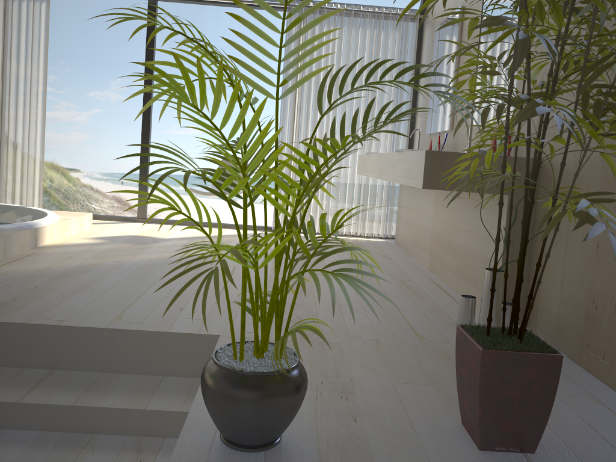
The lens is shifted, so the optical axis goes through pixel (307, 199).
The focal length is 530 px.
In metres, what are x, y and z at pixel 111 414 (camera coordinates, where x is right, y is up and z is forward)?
(-0.65, -0.71, 1.76)

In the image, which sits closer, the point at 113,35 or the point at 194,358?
the point at 194,358

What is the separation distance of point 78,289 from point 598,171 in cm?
230

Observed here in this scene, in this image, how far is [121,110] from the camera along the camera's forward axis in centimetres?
1429

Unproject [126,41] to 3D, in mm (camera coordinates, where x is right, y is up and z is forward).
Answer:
(-4843, 4201, 14172)

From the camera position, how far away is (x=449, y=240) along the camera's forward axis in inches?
128

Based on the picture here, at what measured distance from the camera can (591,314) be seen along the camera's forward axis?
1.94 metres

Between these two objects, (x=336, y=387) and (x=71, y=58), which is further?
(x=71, y=58)

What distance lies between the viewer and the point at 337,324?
2.28 metres

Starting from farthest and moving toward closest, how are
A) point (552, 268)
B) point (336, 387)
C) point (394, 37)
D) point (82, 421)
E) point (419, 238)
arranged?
1. point (394, 37)
2. point (419, 238)
3. point (552, 268)
4. point (82, 421)
5. point (336, 387)

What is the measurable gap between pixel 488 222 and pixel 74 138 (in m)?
13.3

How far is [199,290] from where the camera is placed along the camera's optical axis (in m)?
1.02

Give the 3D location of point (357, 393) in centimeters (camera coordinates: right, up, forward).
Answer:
(15, -59, 161)

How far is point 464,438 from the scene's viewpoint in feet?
4.53

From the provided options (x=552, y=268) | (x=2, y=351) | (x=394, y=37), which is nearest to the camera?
(x=2, y=351)

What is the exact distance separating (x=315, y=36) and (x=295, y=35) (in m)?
0.05

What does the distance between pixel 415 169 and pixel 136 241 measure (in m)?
2.31

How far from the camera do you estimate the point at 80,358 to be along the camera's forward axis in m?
2.02

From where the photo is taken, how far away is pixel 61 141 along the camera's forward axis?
13627 mm

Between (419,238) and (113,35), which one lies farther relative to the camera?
(113,35)

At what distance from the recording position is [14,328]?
2000 mm

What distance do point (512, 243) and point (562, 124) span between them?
149cm

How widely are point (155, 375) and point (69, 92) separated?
13287 mm
